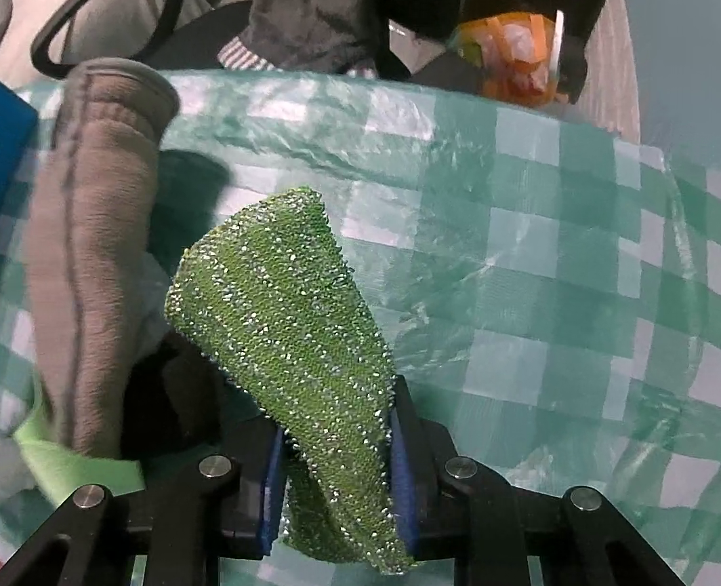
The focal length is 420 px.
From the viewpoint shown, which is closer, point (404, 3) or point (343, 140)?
point (343, 140)

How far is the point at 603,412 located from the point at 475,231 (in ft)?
0.353

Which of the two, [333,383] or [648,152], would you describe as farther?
[648,152]

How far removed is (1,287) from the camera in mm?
222

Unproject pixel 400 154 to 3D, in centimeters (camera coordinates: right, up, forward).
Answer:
(2.1, 7.1, 20.5)

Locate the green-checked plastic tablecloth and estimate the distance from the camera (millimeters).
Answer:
[558,266], 185 millimeters

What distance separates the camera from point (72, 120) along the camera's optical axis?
0.499 ft

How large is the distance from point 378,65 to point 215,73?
10.96 inches

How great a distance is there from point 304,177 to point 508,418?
0.154 m

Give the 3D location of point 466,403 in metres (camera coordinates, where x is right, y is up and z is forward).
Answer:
(0.048, -0.049, 0.178)

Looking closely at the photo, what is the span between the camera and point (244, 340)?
99 millimetres

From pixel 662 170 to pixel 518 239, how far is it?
10.7 centimetres

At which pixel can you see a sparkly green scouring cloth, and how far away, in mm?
[286, 334], 102 mm

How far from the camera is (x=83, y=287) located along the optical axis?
0.133 meters

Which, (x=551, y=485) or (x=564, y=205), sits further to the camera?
(x=564, y=205)

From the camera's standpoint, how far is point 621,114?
0.559 metres

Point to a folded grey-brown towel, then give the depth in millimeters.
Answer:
(90, 252), 135 millimeters

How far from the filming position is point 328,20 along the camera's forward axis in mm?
431

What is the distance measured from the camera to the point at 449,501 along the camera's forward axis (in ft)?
0.234

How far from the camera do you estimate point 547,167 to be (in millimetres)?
195
